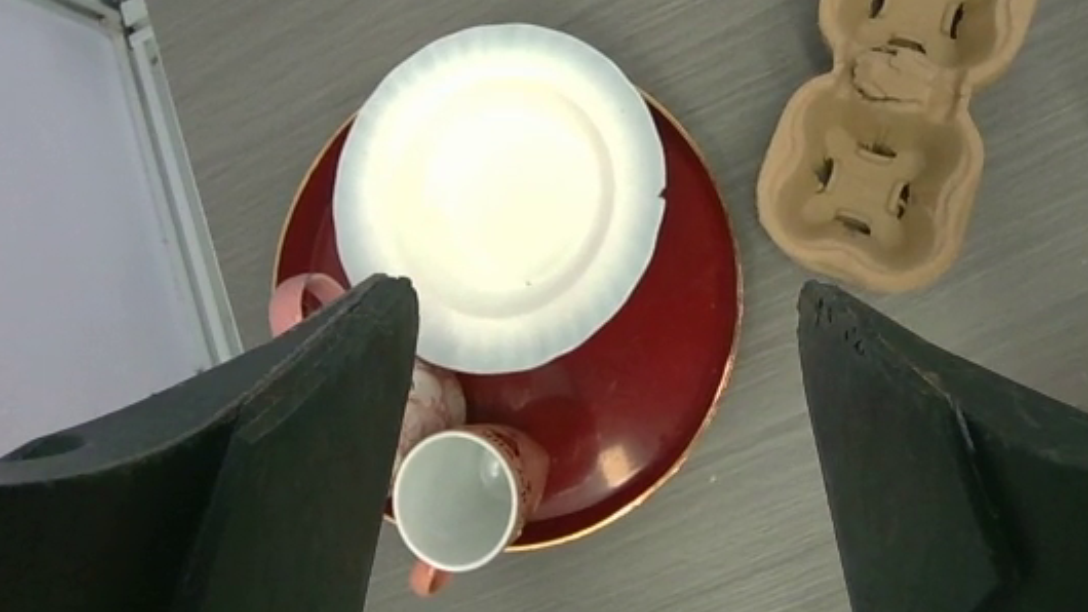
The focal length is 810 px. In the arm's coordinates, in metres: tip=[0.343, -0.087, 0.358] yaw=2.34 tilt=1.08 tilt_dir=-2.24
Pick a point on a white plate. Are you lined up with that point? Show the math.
White plate: pixel (501, 179)
Spot straight below the gripper: (741, 332)
Gap right in the image ≈ -0.145 m
Gap up in the image ≈ 0.095 m
Image right, in the arm's axes = (cos(yaw), sin(yaw)) = (cos(2.34), sin(2.34)) = (-0.696, 0.718)
Image up, in the arm's axes = (-sin(yaw), cos(yaw)) = (-0.718, -0.696)
Move = gap right · image right + gap up · image up = -0.145 · (-0.696, 0.718) + 0.095 · (-0.718, -0.696) = (0.033, -0.170) m
New position = tip + move = (0.343, -0.087) + (0.033, -0.170) = (0.376, -0.257) m
Distance to move = √(0.033² + (-0.170)²) = 0.173 m
Lined up (within 0.02 m)? 0.173 ≥ 0.02, so no
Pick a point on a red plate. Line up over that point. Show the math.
Red plate: pixel (618, 407)
Spot straight below the gripper: (741, 332)
Gap right in the image ≈ -0.075 m
Gap up in the image ≈ -0.044 m
Image right, in the arm's axes = (cos(yaw), sin(yaw)) = (cos(2.34), sin(2.34)) = (-0.696, 0.718)
Image up, in the arm's axes = (-sin(yaw), cos(yaw)) = (-0.718, -0.696)
Move = gap right · image right + gap up · image up = -0.075 · (-0.696, 0.718) + (-0.044) · (-0.718, -0.696) = (0.084, -0.023) m
New position = tip + move = (0.343, -0.087) + (0.084, -0.023) = (0.427, -0.110) m
Distance to move = √(0.084² + (-0.023)²) = 0.087 m
Already lined up (within 0.02 m)? 0.087 ≥ 0.02, so no
